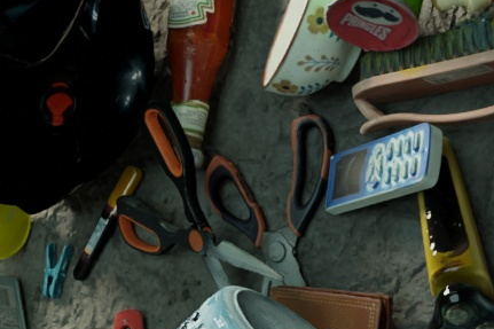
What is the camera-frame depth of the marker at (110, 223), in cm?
100.1
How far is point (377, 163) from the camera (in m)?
0.805
